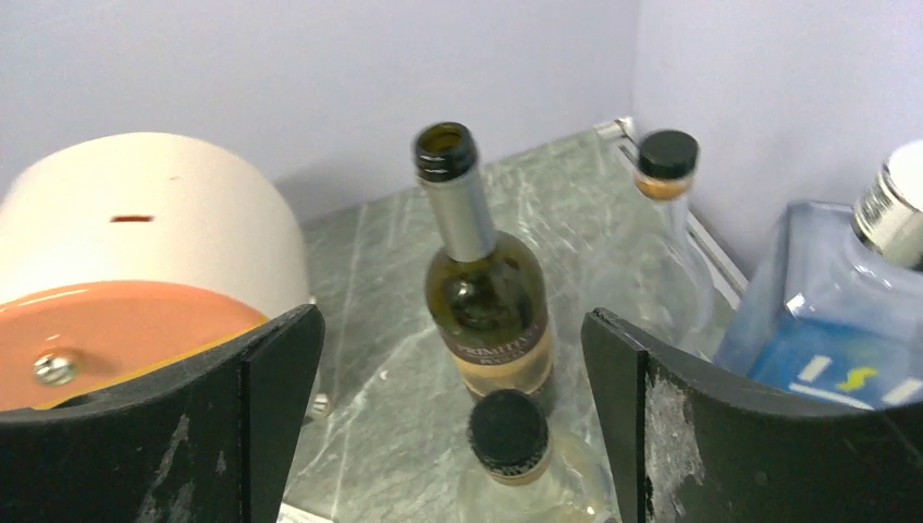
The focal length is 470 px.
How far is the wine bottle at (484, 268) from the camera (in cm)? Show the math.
Physical span ≈ 6.7 cm
Edges: (425, 279), (537, 260)
Span in the image = √((537 - 425)² + (279 - 260)²) = 114 px
Distance from the camera = focal length × physical span / span in the image = 470 × 6.7 / 114 = 27.6 cm
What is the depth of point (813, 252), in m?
0.163
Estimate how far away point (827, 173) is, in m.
0.359
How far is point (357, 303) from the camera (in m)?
0.529
